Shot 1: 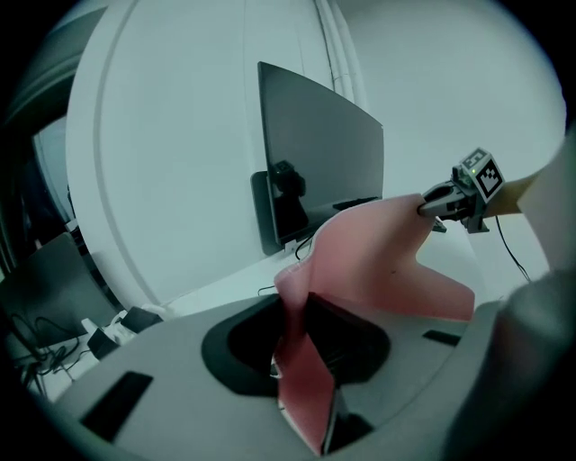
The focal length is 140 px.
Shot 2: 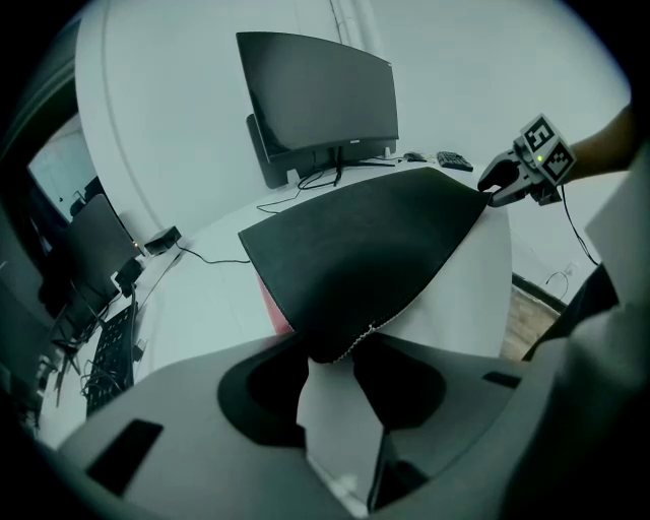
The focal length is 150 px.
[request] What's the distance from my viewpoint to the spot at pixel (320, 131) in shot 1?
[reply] I'd say 271 millimetres.
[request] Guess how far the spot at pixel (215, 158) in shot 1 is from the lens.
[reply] Estimated at 278 millimetres.
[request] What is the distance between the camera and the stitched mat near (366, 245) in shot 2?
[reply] Estimated at 142 millimetres.
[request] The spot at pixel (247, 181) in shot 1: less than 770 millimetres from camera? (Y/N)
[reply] Y
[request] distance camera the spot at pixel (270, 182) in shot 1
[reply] Somewhere near 237 millimetres.
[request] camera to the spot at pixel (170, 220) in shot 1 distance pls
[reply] Around 256 millimetres.
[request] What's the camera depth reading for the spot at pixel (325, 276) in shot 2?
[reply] The depth is 127 millimetres.
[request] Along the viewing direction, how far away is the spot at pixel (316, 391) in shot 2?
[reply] It's about 90 millimetres away.
